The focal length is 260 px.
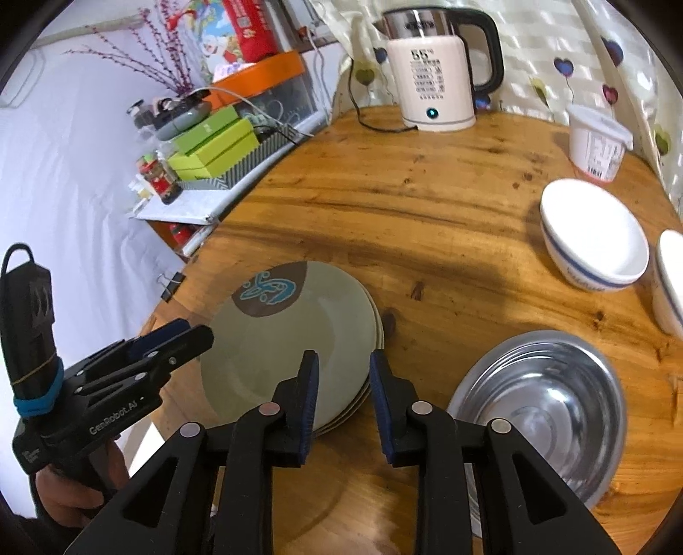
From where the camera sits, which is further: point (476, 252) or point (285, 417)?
point (476, 252)

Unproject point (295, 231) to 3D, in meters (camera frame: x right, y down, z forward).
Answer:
(-0.056, -0.072, 0.313)

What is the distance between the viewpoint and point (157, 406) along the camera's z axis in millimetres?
103

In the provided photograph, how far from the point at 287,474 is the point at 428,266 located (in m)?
0.210

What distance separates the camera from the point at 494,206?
0.797ft

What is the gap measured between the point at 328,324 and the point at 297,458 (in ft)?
0.419

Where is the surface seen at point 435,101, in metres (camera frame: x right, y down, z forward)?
(0.155, -0.310, 0.331)

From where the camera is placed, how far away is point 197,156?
1.401 feet

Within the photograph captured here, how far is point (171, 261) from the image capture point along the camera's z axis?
102.5 cm

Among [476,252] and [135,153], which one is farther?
[135,153]

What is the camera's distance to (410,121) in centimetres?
39.5

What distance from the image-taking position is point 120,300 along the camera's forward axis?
835mm

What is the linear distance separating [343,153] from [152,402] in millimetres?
432

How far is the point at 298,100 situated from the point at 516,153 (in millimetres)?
582

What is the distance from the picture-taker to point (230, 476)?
4.8cm

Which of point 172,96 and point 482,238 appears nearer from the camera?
point 482,238

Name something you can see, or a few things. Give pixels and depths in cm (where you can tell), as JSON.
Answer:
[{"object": "steel bowl", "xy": [542, 406], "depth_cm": 12.6}, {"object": "white lidded tub", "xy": [598, 137]}]

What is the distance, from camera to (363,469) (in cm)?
14.8
